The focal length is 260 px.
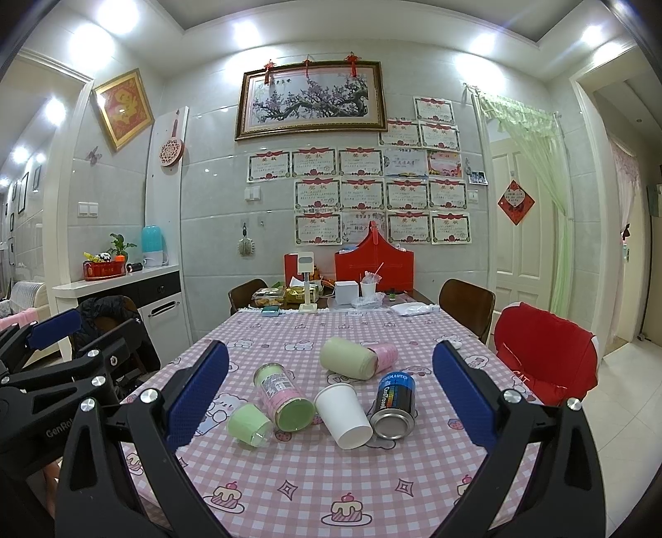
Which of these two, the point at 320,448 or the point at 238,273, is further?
the point at 238,273

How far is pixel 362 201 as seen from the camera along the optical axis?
144.8 cm

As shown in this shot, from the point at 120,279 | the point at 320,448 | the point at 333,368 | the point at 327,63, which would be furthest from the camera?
the point at 327,63

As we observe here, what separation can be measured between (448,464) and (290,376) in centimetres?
37.0

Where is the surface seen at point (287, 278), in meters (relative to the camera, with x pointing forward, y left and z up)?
(1.357, 0.220, -0.043)

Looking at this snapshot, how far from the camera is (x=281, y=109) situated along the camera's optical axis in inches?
54.51

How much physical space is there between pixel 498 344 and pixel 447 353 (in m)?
0.823

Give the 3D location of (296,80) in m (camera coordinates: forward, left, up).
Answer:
(1.347, 0.220, 1.266)

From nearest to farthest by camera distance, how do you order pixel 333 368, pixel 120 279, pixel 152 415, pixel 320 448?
1. pixel 152 415
2. pixel 320 448
3. pixel 333 368
4. pixel 120 279

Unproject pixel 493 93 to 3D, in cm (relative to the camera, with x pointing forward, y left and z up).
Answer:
(127.5, -124.8, 134.0)

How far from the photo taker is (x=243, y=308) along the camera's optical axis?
1047mm

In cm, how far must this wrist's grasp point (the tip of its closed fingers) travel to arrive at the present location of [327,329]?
69.7

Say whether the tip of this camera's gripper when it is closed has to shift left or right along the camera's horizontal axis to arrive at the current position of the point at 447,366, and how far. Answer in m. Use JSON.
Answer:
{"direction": "right", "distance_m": 0.049}

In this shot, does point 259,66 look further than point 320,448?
Yes

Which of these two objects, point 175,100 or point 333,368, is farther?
point 175,100

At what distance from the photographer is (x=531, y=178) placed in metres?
1.623

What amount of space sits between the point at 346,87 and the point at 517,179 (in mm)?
1716

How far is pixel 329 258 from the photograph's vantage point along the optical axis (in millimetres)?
1500

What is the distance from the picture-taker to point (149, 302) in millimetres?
1213

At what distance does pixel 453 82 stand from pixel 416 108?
0.440 meters

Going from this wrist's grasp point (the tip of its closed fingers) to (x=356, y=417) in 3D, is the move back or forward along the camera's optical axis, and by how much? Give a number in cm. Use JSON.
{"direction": "forward", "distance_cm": 17.7}

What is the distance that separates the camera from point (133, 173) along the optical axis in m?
1.314

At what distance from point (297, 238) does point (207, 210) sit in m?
0.638

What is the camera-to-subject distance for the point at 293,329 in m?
0.809

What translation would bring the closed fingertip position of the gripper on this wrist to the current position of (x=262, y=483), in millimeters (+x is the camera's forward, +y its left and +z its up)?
(101, 85, -231)

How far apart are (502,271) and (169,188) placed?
2924 mm

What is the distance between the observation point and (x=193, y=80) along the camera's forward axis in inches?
54.55
